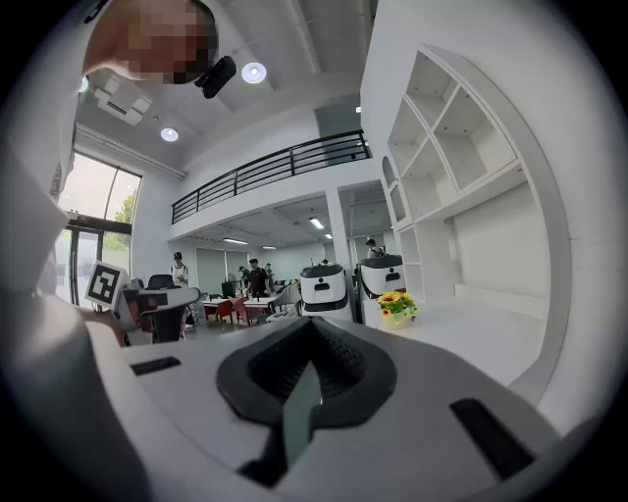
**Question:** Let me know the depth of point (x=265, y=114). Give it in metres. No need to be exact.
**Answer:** 3.2

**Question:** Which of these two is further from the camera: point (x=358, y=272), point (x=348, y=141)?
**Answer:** point (x=348, y=141)

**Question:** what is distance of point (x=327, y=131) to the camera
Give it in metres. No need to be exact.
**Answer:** 3.7

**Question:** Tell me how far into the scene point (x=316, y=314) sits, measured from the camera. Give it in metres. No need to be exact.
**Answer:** 1.6

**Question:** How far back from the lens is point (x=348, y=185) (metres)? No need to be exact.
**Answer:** 2.4

